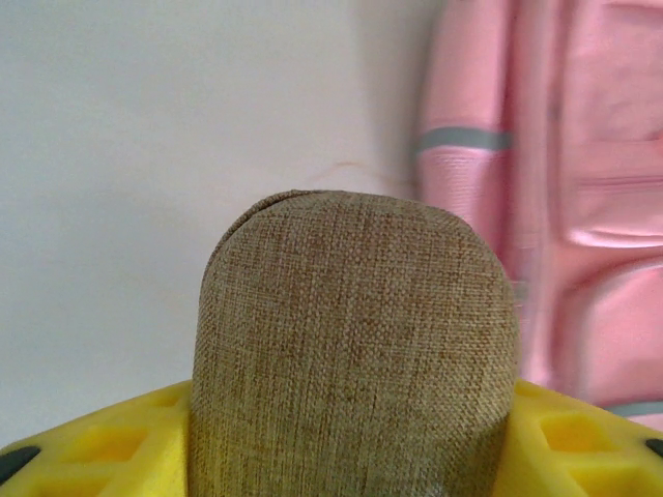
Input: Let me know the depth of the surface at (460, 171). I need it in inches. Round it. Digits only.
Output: 9
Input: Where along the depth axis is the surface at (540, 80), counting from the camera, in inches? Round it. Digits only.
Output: 9
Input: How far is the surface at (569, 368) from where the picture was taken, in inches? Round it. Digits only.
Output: 9
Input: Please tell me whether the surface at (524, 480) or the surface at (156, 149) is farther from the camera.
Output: surface at (156, 149)
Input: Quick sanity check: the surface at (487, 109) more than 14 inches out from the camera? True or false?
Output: false
